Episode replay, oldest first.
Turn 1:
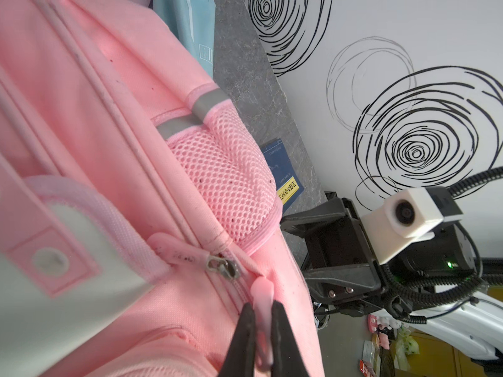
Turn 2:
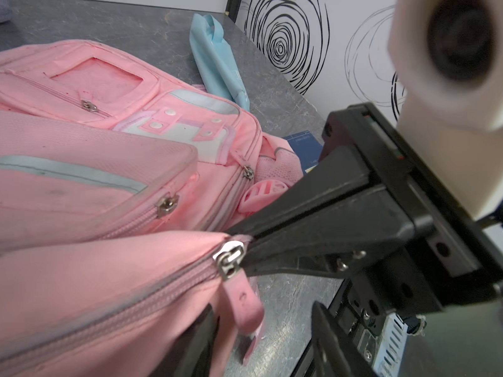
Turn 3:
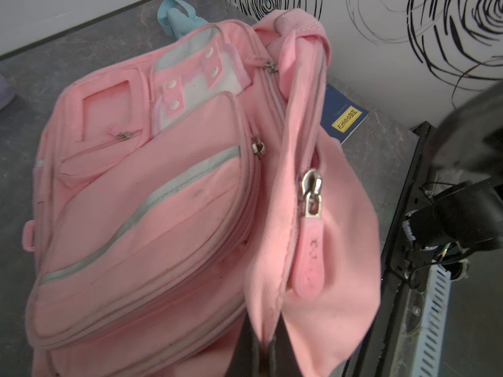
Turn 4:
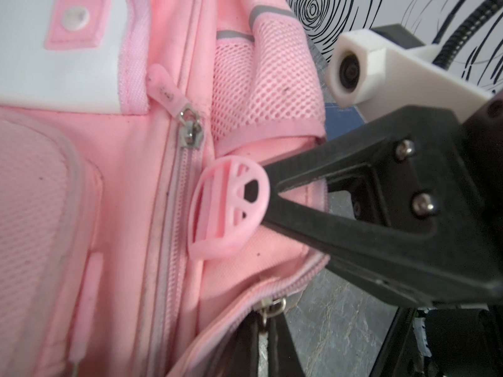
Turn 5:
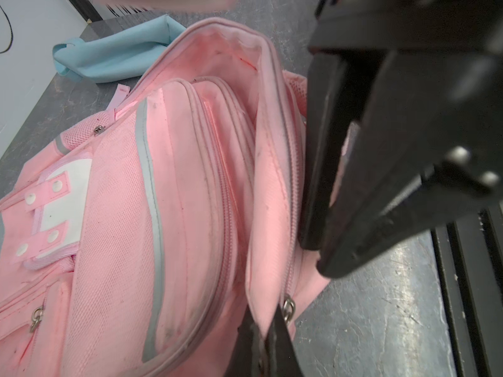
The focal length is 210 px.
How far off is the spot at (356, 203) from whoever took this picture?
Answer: around 0.065 m
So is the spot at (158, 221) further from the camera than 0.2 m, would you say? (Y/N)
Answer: N
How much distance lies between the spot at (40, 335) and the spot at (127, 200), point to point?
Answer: around 0.116 m
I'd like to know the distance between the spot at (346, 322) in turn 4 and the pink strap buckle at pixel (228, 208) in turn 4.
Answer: around 0.210 m
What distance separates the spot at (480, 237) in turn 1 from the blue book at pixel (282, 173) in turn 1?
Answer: around 0.553 m
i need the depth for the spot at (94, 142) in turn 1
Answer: around 0.110 m
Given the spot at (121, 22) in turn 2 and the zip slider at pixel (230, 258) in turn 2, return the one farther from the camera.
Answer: the spot at (121, 22) in turn 2
